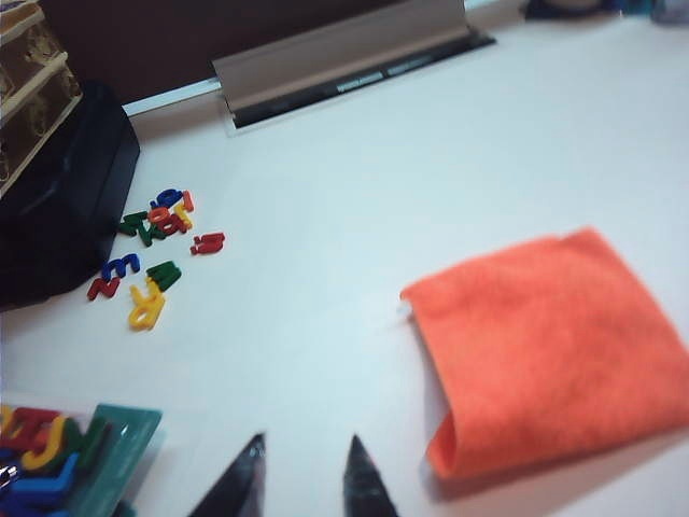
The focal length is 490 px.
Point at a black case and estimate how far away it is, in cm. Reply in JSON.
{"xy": [60, 212], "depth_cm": 41.1}
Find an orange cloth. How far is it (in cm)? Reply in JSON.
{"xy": [561, 361], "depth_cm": 26.7}
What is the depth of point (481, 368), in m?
0.27
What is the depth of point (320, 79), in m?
0.68
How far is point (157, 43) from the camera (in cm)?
64.7
